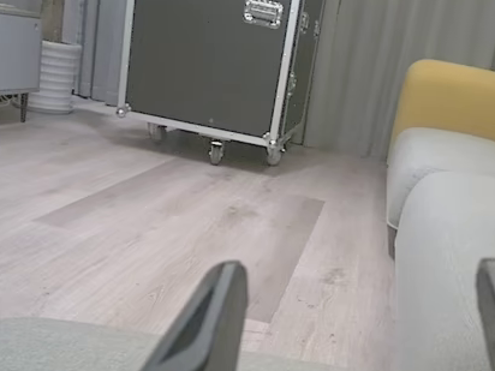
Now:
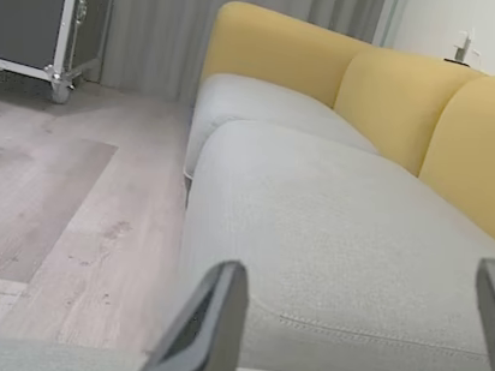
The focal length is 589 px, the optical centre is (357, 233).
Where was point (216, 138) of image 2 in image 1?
[421, 190]
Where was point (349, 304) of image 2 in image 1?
out of view
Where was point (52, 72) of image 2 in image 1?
[269, 139]
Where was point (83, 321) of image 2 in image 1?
[316, 357]
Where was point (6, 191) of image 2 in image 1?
[242, 244]
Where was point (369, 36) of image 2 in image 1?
out of view
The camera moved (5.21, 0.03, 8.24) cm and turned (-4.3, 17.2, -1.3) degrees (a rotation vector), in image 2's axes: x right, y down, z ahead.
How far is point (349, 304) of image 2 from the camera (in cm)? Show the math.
In image 1: out of view, so can't triangulate
Estimated depth ≈ 62.7 cm
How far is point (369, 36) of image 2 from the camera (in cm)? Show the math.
In image 1: out of view, so can't triangulate
Estimated depth ≈ 366.9 cm
